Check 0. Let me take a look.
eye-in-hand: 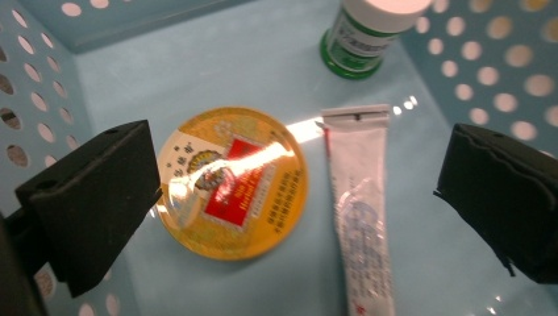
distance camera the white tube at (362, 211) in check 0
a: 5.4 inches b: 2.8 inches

a

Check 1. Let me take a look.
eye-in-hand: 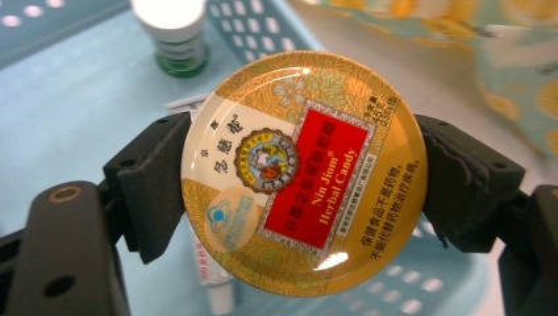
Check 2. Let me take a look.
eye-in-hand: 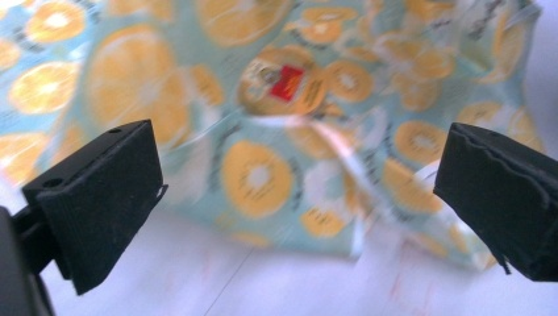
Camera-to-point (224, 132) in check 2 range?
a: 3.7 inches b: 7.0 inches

b

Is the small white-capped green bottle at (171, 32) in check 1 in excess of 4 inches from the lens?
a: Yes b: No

a

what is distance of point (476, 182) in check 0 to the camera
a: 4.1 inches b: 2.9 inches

b

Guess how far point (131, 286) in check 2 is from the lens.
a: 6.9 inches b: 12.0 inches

a

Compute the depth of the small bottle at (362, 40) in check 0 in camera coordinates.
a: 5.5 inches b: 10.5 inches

a

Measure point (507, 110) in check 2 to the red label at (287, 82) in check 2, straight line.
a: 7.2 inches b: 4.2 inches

a

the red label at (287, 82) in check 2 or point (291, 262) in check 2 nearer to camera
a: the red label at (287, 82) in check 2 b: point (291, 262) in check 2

b

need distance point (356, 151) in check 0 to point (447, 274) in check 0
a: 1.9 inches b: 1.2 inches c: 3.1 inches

c

